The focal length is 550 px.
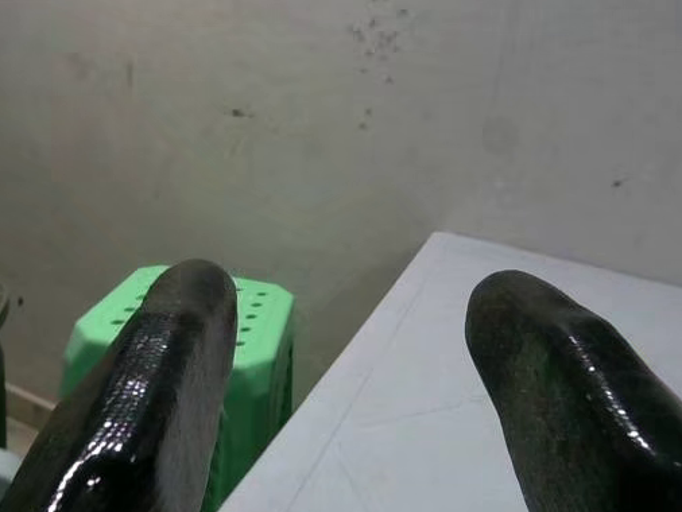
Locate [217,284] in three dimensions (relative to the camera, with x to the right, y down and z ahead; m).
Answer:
(-0.021, 0.005, 0.092)

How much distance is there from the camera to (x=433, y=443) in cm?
32.8

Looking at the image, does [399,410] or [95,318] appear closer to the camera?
[399,410]

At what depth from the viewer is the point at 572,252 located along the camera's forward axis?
86.5 cm

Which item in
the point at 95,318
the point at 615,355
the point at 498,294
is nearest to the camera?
the point at 615,355

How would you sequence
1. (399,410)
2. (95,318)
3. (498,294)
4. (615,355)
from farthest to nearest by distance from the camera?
(95,318)
(399,410)
(498,294)
(615,355)

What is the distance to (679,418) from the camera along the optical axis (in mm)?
63

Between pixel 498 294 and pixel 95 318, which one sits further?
pixel 95 318

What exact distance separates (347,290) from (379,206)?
15.3cm

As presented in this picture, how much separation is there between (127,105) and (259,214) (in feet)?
1.03

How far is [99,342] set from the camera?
684 millimetres

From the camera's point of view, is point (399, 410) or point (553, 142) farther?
point (553, 142)

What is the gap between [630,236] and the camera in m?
0.86

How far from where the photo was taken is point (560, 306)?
0.08m

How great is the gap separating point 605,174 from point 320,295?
1.606 ft

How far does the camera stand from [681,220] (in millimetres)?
851

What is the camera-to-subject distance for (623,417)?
0.208 feet

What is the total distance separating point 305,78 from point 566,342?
846 mm

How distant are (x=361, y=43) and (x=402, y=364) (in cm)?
58.7

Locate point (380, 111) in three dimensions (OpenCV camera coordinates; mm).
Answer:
(61, -227, 852)

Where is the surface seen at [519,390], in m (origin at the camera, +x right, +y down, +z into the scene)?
(0.027, 0.020, 0.085)

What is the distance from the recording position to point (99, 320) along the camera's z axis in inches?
28.34

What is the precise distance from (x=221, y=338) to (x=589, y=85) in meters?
0.88
